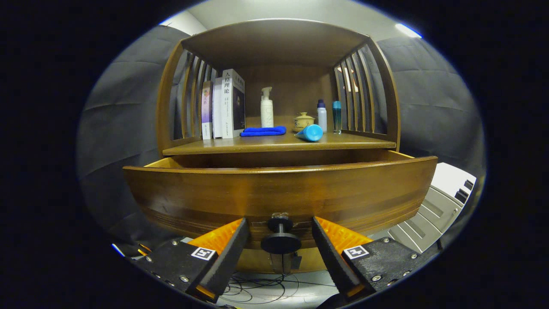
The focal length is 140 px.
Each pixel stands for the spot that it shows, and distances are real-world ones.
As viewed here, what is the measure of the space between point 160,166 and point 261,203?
8.99 inches

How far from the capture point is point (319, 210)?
5.44 inches

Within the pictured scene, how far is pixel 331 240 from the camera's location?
91 mm

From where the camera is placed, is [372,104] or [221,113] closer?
[372,104]

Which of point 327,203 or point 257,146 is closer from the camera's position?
point 327,203

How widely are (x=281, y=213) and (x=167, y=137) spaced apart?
0.30 meters

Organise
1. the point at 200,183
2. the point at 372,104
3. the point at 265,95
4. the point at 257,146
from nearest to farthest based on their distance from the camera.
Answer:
1. the point at 200,183
2. the point at 257,146
3. the point at 372,104
4. the point at 265,95

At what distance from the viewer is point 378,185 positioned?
0.13 m

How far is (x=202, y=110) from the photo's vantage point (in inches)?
15.35

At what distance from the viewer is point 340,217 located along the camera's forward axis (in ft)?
0.47

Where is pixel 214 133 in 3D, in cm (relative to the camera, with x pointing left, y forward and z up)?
(20.2, 40.8, 9.6)

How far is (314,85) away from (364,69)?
0.881 feet

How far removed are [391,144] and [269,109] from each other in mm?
383

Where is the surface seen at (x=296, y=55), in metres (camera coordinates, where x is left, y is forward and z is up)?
(-0.072, 0.392, 0.464)

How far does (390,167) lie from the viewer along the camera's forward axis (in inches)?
4.98

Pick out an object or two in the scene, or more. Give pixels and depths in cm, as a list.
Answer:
- small lidded pot (303, 121): 43.9 cm
- white pump bottle (266, 109): 44.3 cm
- folded blue cloth (263, 131): 41.7 cm
- dark round knob (281, 241): 10.6 cm
- countertop (201, 148): 23.8 cm

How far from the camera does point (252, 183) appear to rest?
0.13 metres

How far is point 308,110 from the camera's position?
0.54m
